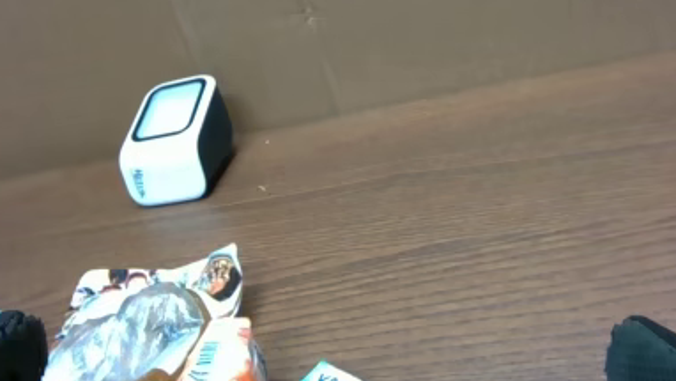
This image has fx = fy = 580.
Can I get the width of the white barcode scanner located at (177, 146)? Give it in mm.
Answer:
Around 118 mm across.
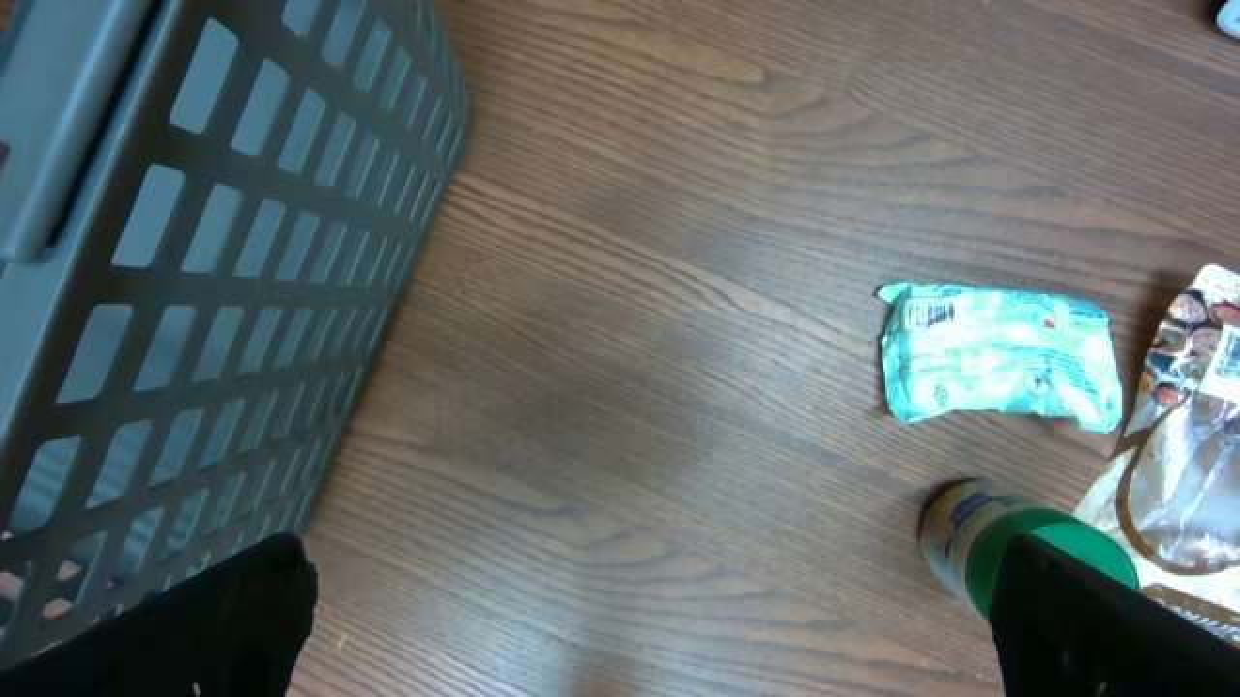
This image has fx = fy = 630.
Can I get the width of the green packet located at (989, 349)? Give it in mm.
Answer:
Around 66 mm across.
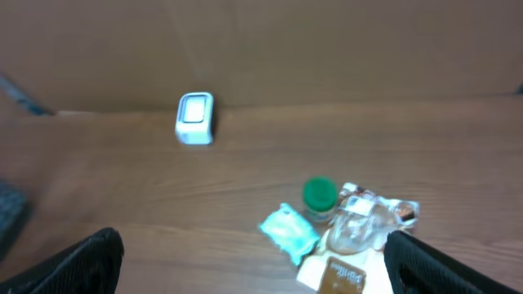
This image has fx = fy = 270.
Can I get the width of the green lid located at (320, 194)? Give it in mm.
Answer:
Around 61 mm across.
